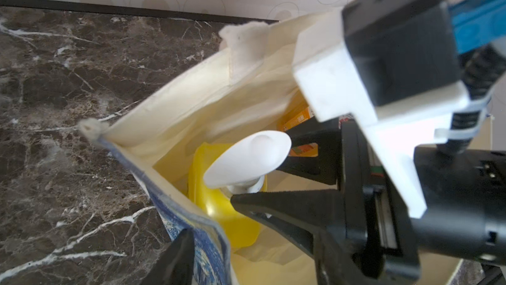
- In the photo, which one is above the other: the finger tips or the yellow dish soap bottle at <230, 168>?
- The yellow dish soap bottle at <230, 168> appears above the finger tips in the photo.
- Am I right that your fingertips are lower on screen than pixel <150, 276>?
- No.
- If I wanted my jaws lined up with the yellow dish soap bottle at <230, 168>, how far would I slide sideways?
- I'd say 1.5 centimeters to the left.
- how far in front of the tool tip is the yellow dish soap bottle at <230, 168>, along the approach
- It's 4.1 centimeters.
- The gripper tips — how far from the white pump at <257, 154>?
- I'd put it at 4.4 centimeters.
